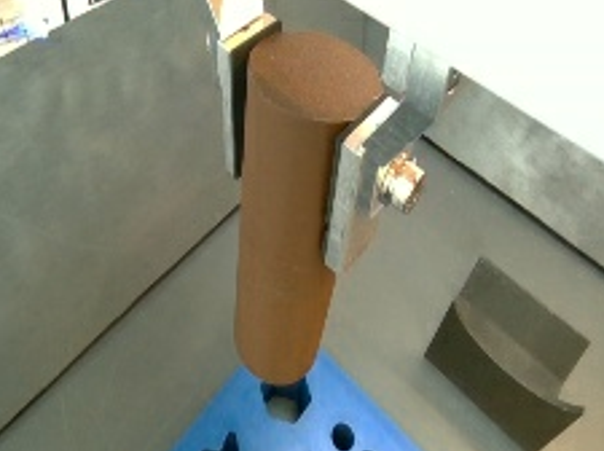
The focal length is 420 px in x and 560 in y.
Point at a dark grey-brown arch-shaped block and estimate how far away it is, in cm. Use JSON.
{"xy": [471, 339], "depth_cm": 38.5}
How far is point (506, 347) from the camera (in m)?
0.446
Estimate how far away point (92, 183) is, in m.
0.414
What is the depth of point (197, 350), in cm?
43.1
